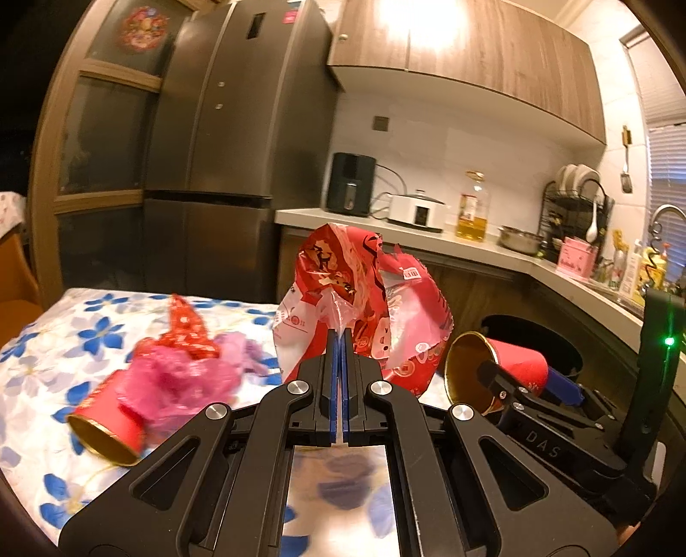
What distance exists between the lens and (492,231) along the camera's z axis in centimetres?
129.0

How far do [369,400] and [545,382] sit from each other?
20.1cm

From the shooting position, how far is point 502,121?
1.106m

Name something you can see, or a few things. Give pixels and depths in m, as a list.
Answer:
- tall steel fridge [231, 128]: 0.771 m

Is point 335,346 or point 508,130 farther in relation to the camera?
point 508,130

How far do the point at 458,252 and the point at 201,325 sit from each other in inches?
31.96

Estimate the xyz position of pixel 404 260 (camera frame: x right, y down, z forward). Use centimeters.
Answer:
(4.1, -0.8, 16.2)

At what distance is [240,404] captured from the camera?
0.811 ft

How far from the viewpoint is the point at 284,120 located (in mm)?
807

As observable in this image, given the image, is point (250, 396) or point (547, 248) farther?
point (547, 248)

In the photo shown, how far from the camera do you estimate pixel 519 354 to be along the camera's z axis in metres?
0.167

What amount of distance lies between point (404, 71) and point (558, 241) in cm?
114.7

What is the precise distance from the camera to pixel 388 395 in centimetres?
7.6

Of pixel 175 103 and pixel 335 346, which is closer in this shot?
pixel 335 346

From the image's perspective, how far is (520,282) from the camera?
0.820m

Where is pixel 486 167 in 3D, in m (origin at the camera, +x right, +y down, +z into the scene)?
(0.822, -0.591, 1.212)

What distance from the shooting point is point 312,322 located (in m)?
0.149

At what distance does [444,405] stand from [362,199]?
3.410ft
